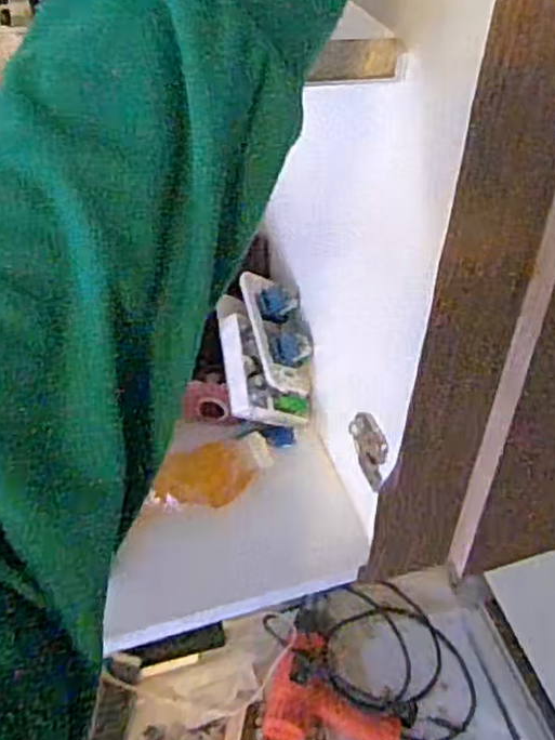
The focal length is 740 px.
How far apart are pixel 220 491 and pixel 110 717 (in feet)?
2.096

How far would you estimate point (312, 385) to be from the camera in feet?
2.199

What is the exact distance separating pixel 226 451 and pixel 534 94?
0.381 meters

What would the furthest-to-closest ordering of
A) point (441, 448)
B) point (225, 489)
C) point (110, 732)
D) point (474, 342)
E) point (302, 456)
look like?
point (110, 732) > point (302, 456) > point (225, 489) > point (441, 448) > point (474, 342)

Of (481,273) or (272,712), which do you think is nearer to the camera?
(481,273)

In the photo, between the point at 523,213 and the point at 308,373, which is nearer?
the point at 523,213

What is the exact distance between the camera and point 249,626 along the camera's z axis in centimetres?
119.5

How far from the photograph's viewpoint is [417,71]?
39.1 centimetres

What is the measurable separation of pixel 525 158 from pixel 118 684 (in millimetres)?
944

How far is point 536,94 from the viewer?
34.0cm

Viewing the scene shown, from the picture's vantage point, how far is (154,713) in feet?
3.685

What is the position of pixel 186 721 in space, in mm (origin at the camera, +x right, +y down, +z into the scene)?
(-121, 483, 1114)

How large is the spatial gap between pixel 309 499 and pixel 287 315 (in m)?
0.165

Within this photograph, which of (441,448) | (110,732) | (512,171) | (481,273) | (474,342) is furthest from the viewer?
(110,732)

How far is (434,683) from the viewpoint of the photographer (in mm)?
1149

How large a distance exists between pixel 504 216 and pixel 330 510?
0.359m

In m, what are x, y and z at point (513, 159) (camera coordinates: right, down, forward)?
(0.123, -0.110, 0.365)

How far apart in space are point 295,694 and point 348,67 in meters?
0.993

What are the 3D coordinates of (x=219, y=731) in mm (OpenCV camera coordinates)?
(-75, 493, 1101)

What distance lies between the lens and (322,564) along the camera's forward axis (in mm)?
672

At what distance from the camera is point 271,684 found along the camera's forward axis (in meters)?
1.139

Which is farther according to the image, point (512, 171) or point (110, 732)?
point (110, 732)

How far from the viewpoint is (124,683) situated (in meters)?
1.093
